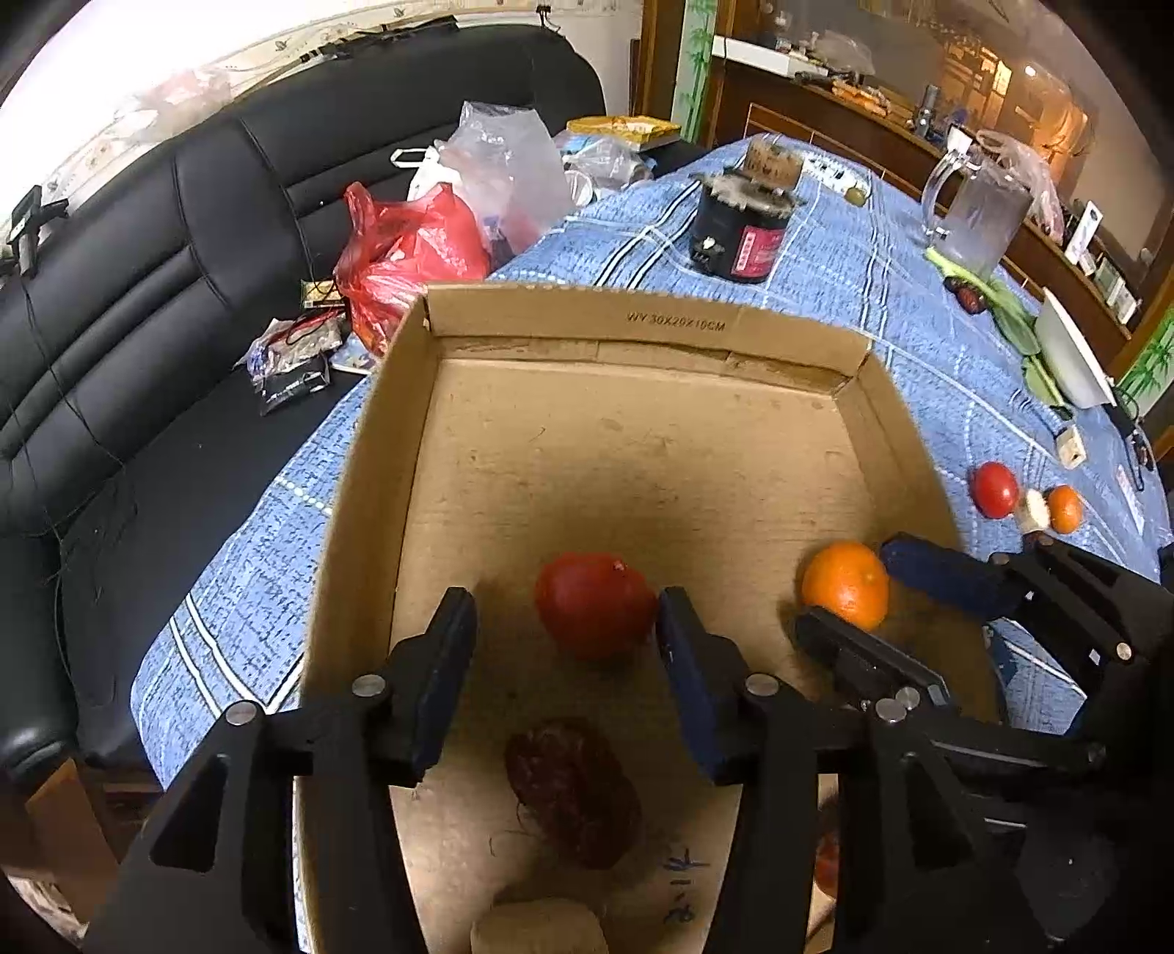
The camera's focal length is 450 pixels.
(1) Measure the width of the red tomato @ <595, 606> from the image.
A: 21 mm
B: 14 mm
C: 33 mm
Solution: C
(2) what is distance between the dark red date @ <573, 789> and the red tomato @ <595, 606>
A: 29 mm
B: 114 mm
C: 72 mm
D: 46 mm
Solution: D
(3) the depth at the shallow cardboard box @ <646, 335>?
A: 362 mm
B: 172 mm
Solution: B
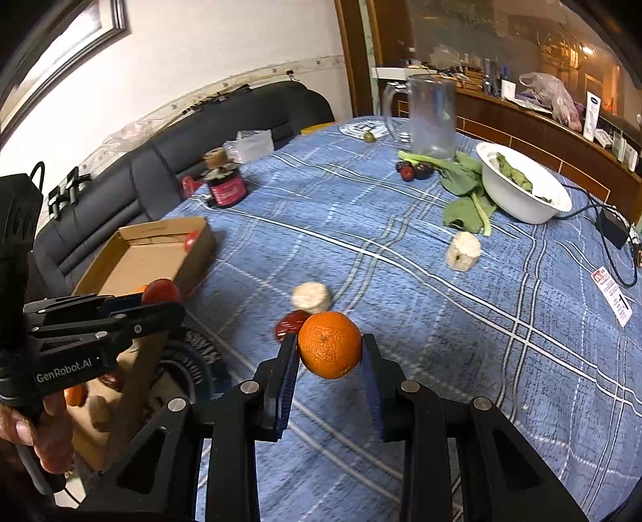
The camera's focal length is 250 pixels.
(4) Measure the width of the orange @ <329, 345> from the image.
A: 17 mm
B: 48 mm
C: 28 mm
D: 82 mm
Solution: C
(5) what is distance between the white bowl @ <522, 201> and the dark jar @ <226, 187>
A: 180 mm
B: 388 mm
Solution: B
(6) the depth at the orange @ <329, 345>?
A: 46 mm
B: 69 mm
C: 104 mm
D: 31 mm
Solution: C
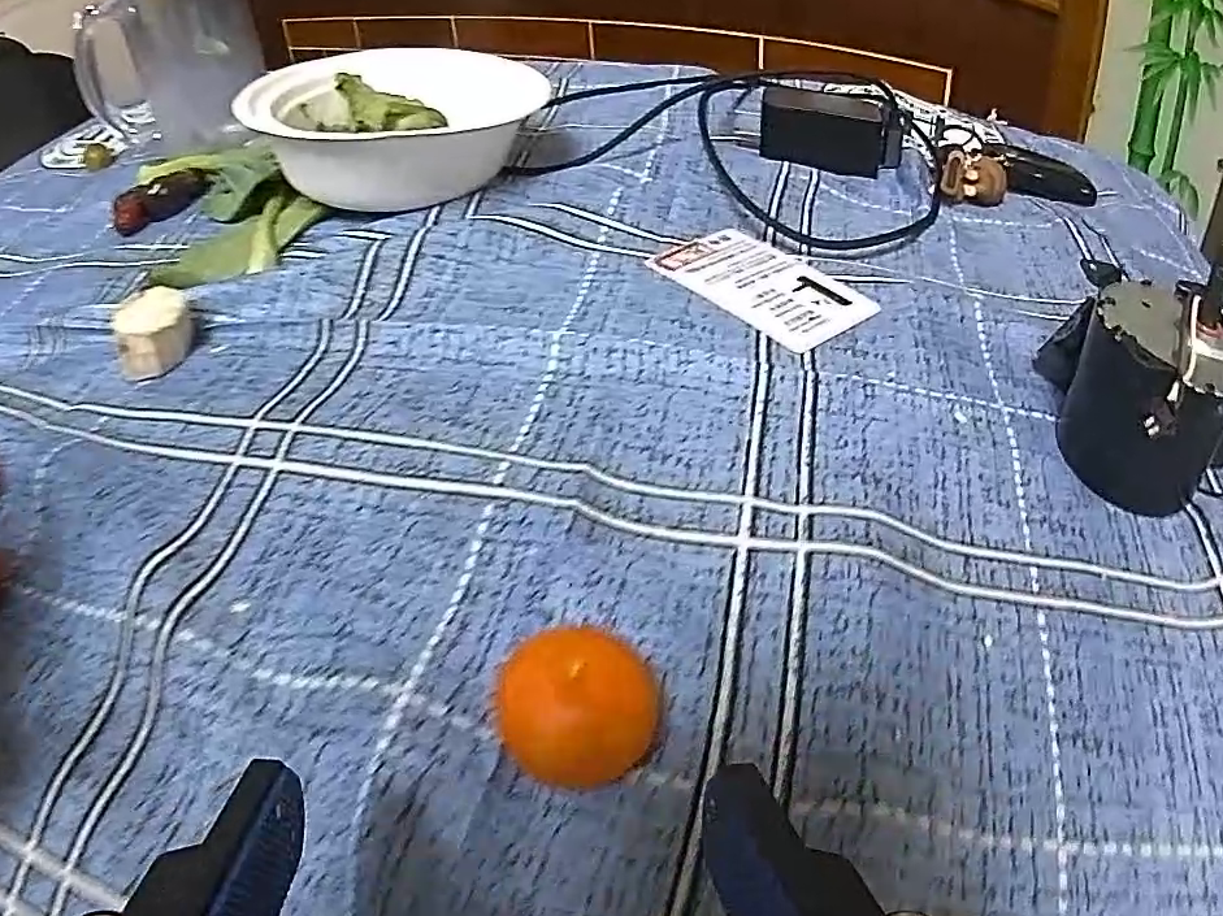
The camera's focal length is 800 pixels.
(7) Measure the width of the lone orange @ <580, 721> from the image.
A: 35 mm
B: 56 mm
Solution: A
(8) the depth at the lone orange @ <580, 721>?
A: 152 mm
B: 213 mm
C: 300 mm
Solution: A
